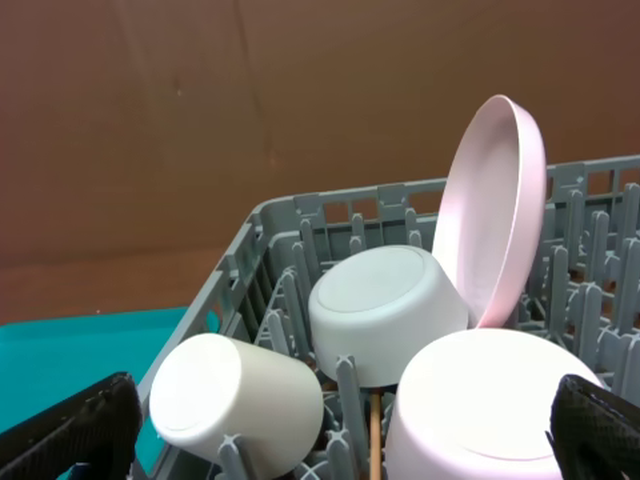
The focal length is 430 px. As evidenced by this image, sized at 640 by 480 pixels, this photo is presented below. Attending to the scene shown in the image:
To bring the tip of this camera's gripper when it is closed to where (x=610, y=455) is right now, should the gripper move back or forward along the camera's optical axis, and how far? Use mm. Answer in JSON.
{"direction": "back", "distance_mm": 22}

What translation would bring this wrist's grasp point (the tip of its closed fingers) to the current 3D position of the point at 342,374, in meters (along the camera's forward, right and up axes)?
(0.160, 0.008, -0.045)

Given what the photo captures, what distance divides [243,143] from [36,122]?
28.7 centimetres

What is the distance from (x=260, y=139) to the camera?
0.585m

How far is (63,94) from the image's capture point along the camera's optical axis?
0.587 meters

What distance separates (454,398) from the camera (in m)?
0.201

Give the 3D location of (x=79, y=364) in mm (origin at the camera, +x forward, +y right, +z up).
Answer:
(441, -238, -124)

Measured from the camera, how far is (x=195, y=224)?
0.656 m

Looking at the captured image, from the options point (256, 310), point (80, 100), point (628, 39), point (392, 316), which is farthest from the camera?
point (80, 100)

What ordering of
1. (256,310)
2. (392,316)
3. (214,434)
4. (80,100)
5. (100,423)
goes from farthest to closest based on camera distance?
(80,100) → (256,310) → (392,316) → (214,434) → (100,423)

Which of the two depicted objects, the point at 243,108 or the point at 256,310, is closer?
the point at 256,310

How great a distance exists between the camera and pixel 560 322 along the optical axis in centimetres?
33.6

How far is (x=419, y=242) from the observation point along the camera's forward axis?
46.4 centimetres

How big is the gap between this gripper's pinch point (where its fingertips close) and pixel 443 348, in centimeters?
14.9

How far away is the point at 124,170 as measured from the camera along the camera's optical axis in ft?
2.060

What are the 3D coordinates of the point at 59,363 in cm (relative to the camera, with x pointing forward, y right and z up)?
(45.0, -26.3, -12.5)

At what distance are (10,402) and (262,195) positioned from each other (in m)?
0.362

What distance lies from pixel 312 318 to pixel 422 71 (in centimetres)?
36.7

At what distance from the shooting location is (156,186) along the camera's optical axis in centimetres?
63.4

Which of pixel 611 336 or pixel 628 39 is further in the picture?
pixel 628 39

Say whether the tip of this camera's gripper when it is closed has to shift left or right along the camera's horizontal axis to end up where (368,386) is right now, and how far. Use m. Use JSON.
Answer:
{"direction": "right", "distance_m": 0.027}

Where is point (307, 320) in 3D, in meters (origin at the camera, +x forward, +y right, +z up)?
(0.425, -0.011, -0.079)

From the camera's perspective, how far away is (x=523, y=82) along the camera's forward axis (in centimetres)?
51.9

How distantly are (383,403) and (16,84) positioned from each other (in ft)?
2.037

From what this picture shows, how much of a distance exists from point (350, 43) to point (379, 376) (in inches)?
16.05

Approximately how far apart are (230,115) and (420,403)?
1.554 feet

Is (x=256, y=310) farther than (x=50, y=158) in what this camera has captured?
No
